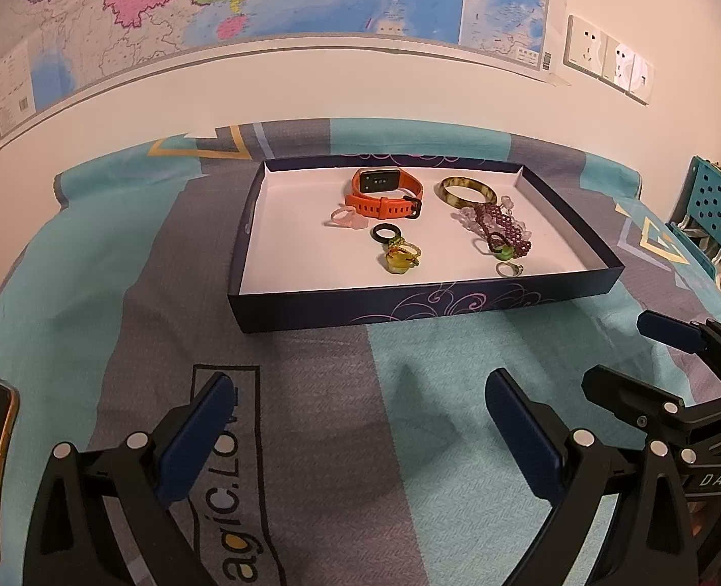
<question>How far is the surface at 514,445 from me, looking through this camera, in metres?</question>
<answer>Somewhere near 0.081 metres.</answer>
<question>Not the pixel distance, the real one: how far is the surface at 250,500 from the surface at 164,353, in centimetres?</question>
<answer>10.0 centimetres or so.</answer>
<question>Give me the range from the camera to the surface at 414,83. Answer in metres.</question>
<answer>Depth: 0.322 metres.</answer>
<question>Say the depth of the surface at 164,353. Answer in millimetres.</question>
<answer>Around 157 millimetres.</answer>
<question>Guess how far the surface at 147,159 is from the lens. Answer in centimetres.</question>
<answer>Looks like 30.9 centimetres.</answer>
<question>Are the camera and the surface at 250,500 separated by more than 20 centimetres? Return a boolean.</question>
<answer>False</answer>
